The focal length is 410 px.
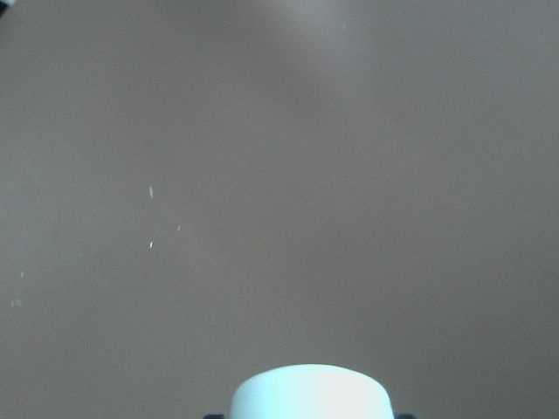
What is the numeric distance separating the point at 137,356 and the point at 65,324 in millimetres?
74

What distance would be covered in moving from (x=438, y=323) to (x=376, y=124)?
5.94 inches

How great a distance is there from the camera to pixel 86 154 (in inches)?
13.47

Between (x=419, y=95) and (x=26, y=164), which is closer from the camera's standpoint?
(x=419, y=95)

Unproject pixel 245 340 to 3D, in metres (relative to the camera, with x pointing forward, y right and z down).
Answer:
(0.326, -0.027, 0.103)

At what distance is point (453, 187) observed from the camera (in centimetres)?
28.4

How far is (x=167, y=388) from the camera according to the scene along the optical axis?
0.344 meters

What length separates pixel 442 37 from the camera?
0.277 m

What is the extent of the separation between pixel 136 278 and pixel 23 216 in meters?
0.121

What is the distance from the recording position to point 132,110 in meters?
0.330

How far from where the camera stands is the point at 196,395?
33.9 cm

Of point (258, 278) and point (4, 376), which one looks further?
point (4, 376)

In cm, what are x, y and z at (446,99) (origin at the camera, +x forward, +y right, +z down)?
(28.0, 11.5, -7.8)

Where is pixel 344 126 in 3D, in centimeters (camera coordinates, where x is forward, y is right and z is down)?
(29.6, 4.7, -6.3)

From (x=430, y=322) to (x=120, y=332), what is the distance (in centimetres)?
25.3

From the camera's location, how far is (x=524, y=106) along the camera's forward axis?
271mm

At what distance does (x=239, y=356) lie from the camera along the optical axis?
0.329 metres

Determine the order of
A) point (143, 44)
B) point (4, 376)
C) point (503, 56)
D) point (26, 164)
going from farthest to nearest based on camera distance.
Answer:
point (4, 376) → point (26, 164) → point (143, 44) → point (503, 56)

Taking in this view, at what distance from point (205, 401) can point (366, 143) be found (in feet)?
0.805

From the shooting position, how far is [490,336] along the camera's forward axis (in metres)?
0.288

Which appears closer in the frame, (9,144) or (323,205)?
(323,205)

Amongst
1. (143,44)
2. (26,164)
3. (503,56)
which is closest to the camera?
(503,56)

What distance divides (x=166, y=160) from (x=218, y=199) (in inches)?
2.13
